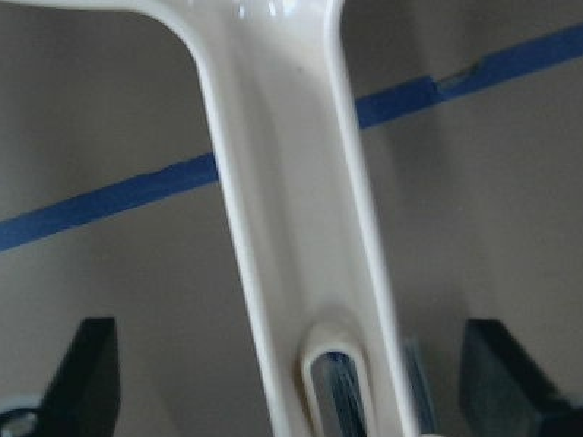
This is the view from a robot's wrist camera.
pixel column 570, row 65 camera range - 8.3 inches.
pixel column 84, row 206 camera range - 8.4 inches.
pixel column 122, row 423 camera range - 9.3 inches.
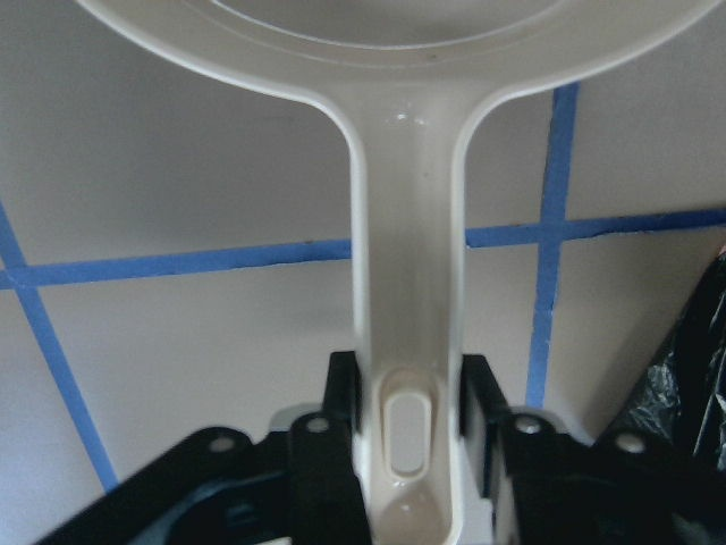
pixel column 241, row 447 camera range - 3.9 inches.
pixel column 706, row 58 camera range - 8.0 inches.
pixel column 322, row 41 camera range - 6.7 inches.
